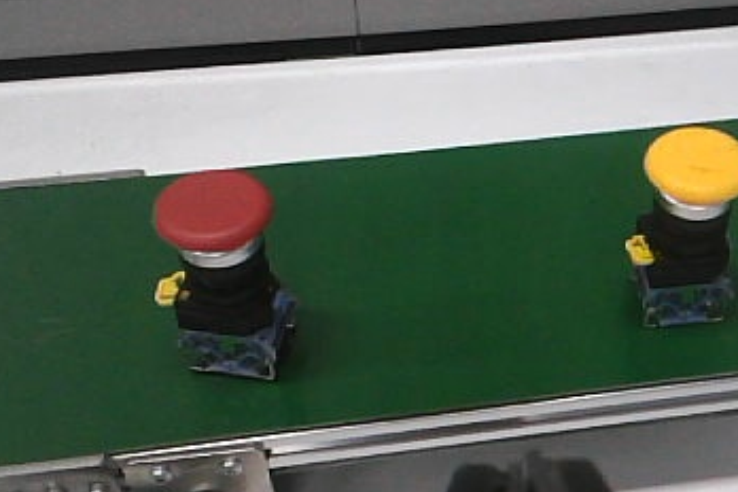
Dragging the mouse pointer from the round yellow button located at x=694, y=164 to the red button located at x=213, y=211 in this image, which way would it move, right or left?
left
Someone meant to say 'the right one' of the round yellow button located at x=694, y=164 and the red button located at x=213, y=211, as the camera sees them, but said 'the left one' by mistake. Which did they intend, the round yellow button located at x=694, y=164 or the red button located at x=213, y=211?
the round yellow button
